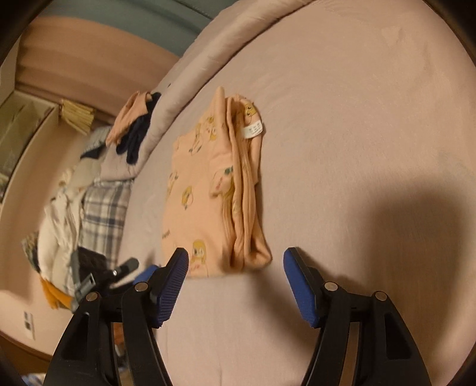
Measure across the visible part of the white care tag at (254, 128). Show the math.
Actual size ~ 2.1 cm
Opposite edges: (242, 135), (262, 125)
Size in pixels = sqrt((262 - 242)**2 + (135 - 125)**2) = 22 px
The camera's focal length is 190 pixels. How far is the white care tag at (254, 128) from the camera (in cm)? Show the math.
Distance from the camera = focal length * actual size / size in pixels = 190 * 2.1 / 22 = 18.1 cm
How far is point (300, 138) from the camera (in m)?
0.144
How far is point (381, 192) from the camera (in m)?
0.088
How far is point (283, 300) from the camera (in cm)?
11.4
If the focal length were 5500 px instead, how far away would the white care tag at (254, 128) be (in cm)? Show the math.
Distance from the camera = focal length * actual size / size in pixels = 5500 * 2.1 / 22 = 525.0 cm
